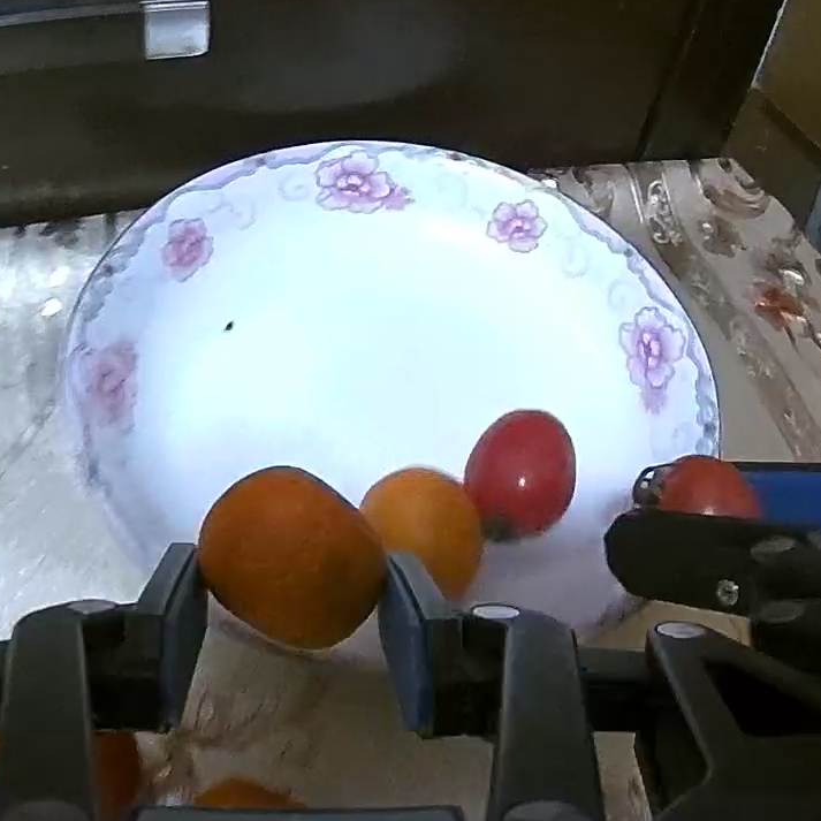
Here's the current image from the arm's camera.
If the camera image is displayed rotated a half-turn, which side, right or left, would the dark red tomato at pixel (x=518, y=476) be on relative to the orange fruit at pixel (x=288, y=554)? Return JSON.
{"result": "left"}
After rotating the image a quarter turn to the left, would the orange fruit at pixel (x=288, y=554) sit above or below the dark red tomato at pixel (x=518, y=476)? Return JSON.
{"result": "below"}
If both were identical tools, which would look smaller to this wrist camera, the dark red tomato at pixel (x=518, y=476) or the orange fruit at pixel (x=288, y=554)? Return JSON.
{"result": "the dark red tomato"}
